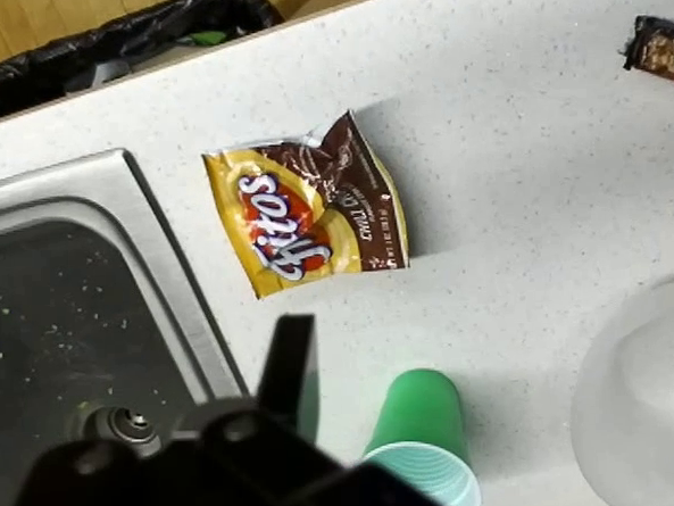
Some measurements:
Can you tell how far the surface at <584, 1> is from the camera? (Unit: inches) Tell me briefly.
Measured from the camera, the surface at <584, 1> is 21 in away.
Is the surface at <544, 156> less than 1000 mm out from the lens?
Yes.
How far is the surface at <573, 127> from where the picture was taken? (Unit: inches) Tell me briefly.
The surface at <573, 127> has a depth from the camera of 22 in.
